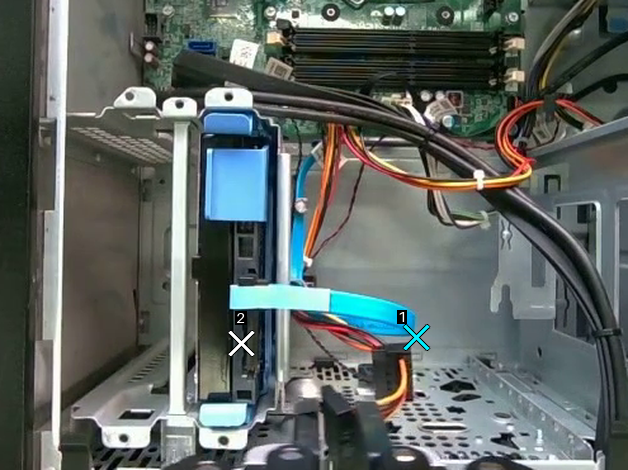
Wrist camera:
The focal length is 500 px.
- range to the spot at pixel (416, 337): 0.341 m
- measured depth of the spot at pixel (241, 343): 0.187 m
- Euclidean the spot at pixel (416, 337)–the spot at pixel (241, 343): 0.183 m
